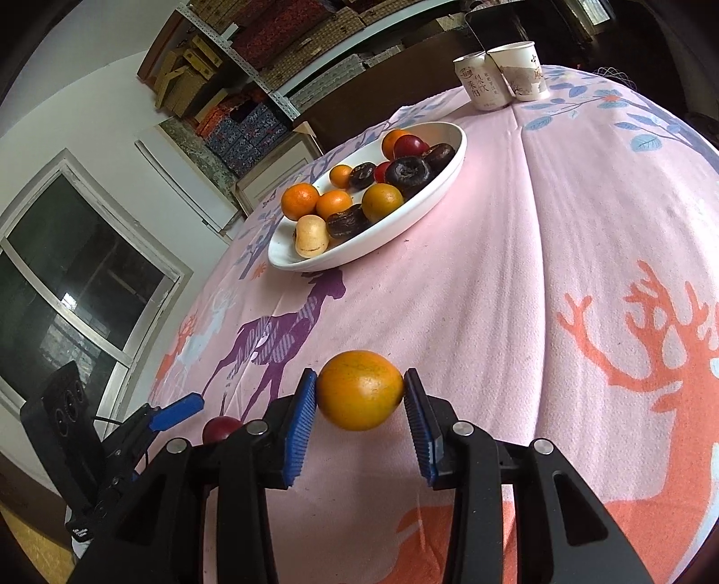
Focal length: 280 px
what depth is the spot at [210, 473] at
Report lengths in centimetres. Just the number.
6.0
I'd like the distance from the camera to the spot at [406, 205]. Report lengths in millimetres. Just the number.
184
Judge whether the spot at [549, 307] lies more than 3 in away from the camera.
yes
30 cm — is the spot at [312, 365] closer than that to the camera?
yes
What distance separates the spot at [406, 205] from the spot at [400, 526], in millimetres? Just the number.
192
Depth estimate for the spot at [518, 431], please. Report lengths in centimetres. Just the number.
9.4
